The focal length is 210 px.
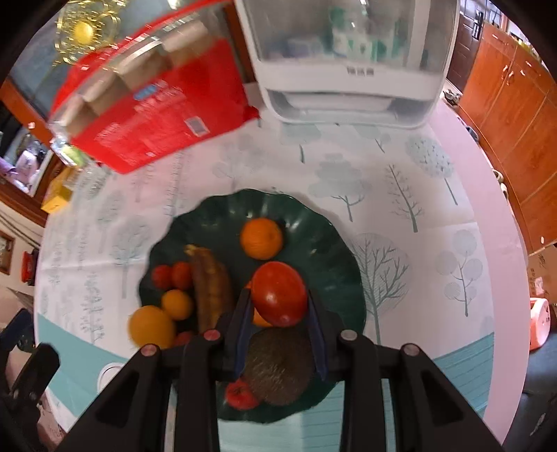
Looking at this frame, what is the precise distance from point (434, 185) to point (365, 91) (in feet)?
0.490

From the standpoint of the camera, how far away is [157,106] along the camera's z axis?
208 millimetres

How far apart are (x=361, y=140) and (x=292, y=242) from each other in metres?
0.180

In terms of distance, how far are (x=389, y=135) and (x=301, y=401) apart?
1.131ft

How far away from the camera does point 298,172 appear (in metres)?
0.254

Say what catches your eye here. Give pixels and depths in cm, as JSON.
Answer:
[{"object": "red tomato", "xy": [279, 294], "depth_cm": 10.3}, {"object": "brown overripe banana", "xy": [211, 289], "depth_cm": 17.6}, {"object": "dark green scalloped plate", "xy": [324, 240], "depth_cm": 19.8}, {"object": "white appliance", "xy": [348, 70], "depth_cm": 16.9}, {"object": "brown kiwi", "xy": [279, 365], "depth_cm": 13.4}]

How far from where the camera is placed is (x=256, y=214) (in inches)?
8.73

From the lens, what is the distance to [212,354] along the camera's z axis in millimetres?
68

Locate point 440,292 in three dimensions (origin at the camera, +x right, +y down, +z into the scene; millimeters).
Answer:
(176, 59, 178)

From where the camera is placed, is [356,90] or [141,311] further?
[356,90]

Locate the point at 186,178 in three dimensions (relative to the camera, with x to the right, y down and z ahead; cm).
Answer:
(-13.8, -9.0, 28.4)

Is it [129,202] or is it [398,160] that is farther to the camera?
[129,202]

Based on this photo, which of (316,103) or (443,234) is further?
(316,103)

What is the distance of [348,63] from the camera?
0.162m

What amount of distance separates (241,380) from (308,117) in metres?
0.337

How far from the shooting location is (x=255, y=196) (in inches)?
8.74

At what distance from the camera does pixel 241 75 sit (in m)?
0.343

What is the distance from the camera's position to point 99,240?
282mm
